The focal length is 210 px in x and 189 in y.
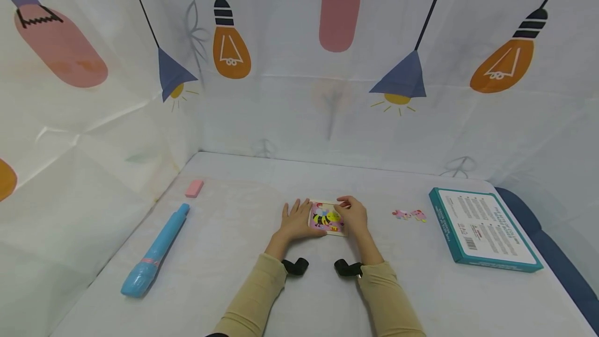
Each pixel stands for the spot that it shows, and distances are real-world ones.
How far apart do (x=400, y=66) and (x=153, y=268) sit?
732 mm

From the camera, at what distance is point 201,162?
731 millimetres

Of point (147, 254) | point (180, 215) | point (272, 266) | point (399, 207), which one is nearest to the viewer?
point (272, 266)

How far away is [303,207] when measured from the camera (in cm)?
58.1

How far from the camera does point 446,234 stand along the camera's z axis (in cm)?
53.5

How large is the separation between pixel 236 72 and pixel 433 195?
2.157ft

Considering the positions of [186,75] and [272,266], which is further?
[186,75]

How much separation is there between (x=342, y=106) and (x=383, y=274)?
446 mm

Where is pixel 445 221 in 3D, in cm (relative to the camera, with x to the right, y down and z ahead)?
(37.6, 14.9, 55.2)

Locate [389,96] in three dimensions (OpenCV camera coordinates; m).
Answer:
(0.228, -0.207, 0.548)

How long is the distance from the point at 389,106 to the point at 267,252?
498mm

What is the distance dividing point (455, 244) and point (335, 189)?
1.072ft

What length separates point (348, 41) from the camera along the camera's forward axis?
0.459 metres

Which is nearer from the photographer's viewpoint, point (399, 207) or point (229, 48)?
point (229, 48)

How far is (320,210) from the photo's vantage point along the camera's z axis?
59.1cm

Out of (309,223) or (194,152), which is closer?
(309,223)

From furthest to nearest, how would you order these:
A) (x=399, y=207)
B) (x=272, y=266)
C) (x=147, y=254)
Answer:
(x=399, y=207)
(x=147, y=254)
(x=272, y=266)

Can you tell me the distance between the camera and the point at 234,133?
68.2 cm

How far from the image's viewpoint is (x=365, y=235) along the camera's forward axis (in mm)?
469

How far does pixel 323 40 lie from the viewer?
1.538ft

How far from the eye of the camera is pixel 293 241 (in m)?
0.525

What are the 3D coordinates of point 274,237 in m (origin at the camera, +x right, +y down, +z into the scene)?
(-0.056, 0.170, 0.485)

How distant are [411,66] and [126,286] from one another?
78.2cm
